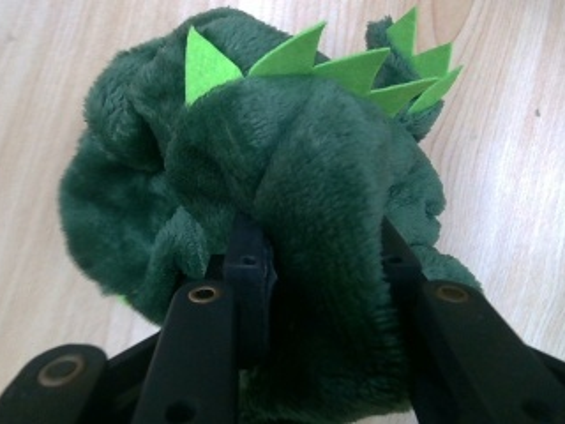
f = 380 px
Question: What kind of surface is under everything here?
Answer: It's a light wood-grain surface.

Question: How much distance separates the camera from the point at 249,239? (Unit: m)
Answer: 0.081 metres.

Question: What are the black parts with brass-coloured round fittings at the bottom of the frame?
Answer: The gripper's fingers

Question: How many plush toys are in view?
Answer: There is one plush toy.

